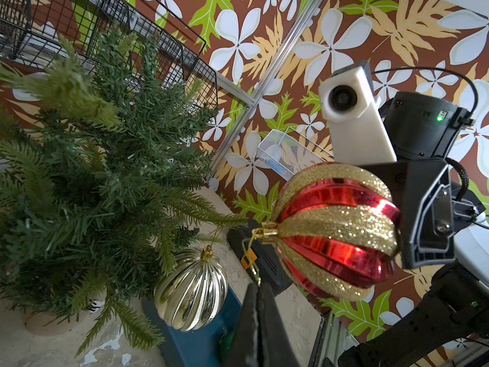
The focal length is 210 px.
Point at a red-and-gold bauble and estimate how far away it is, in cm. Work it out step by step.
Location: (335, 232)
Edges: (276, 229), (397, 234)
Size in pixels = √((397 − 276)² + (234 − 229)²) = 121 px
Physical size ≈ 5.9 cm
Distance = focal length × physical size ÷ size in pixels = 210 × 5.9 ÷ 121 = 10.2 cm
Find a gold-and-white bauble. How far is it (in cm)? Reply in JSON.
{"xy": [191, 290], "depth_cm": 20.0}
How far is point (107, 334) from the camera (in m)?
0.34
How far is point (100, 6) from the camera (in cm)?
35.8
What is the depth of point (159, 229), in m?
0.18
